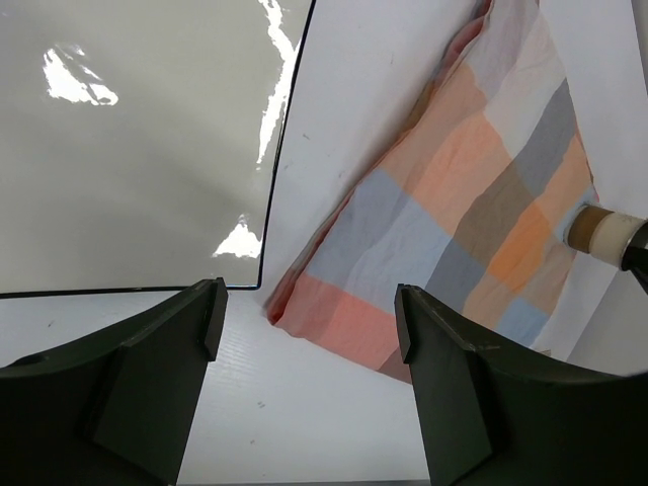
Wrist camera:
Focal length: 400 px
Prompt: Would you say the point at [345, 63] is behind the point at [48, 93], depth-wise, from the camera's view? (yes/no)
Response: Yes.

Prompt: Would you say the point at [432, 334] is behind the point at [281, 105], depth-wise, from the camera's view? (yes/no)
Response: No.

Prompt: Would you say the point at [333, 398] is behind the point at [483, 278], depth-wise, from the camera's view? (yes/no)
Response: No.

Prompt: Where along the depth axis is the point at [525, 113], counting from the camera? Answer in cm. A rough figure will do. Leave out the unit.
Response: 39

